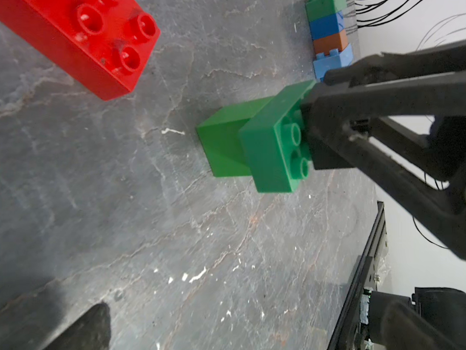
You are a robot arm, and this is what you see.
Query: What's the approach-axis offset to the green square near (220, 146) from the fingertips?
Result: ~0.082 metres
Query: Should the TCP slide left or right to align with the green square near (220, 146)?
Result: left
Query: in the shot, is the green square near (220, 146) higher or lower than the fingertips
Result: higher
